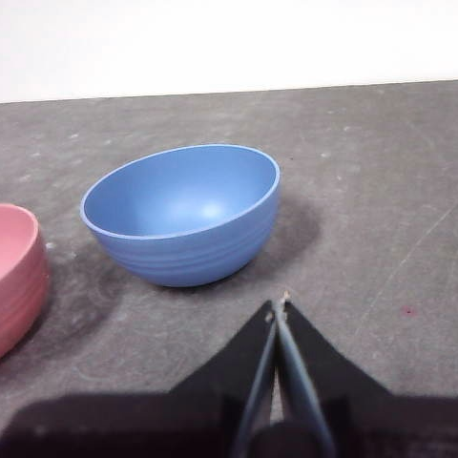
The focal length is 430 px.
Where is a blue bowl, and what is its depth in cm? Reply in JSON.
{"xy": [181, 217], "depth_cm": 38.6}
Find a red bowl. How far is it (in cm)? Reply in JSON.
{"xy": [8, 274], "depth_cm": 25.2}
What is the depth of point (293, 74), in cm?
75.4
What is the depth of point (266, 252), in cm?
36.3
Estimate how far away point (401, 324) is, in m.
0.280
